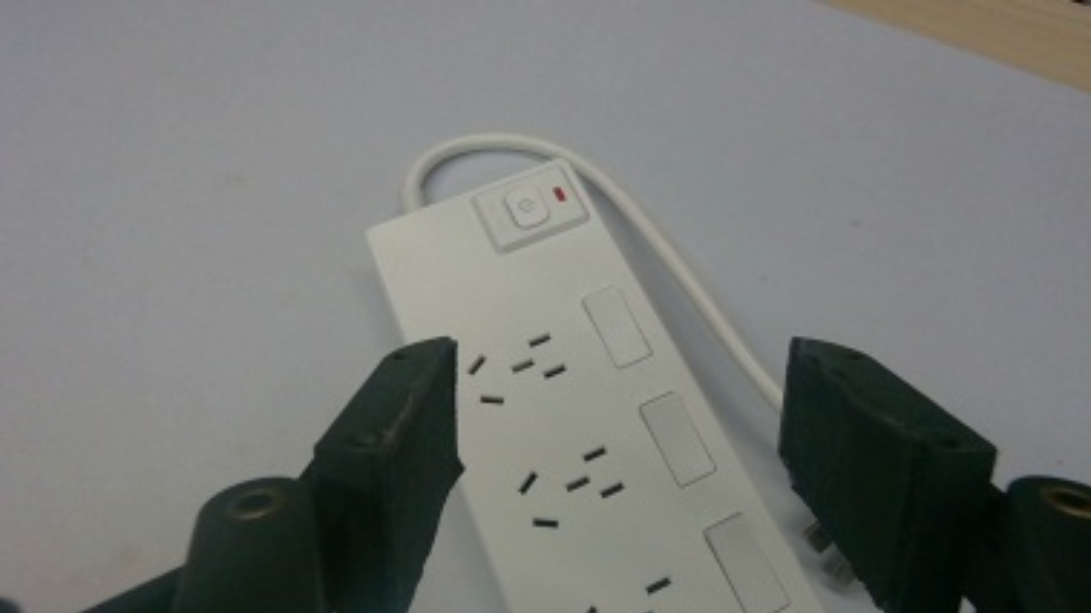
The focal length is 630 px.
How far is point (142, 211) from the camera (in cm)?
26.9
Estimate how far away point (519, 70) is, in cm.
29.8
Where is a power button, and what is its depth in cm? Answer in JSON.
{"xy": [525, 200], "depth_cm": 23.7}
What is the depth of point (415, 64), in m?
0.300
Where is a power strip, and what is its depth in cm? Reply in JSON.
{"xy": [660, 597], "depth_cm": 18.5}
